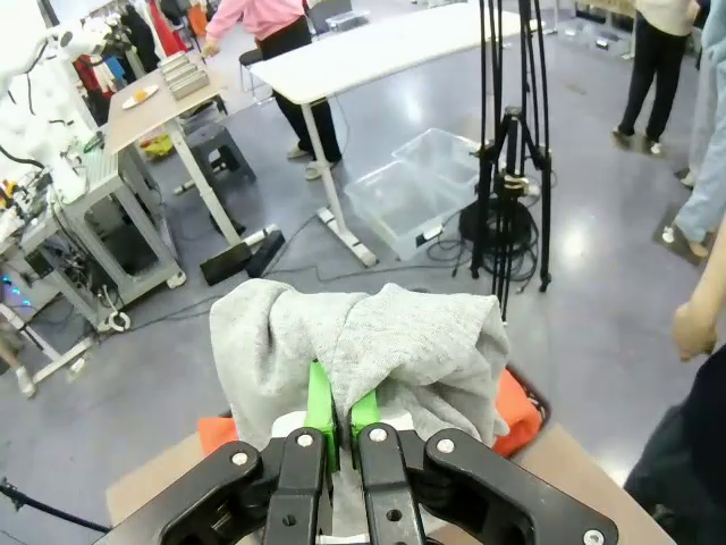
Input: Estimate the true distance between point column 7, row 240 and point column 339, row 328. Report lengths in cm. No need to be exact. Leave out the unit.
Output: 286
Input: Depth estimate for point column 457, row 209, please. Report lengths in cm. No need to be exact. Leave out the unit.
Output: 185
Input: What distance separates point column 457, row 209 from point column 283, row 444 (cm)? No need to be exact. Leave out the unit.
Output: 185
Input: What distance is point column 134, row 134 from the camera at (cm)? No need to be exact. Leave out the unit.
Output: 153
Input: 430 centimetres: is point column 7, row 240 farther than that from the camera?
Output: no
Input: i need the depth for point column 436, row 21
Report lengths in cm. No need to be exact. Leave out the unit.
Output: 159
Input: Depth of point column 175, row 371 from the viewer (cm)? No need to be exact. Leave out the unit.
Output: 171
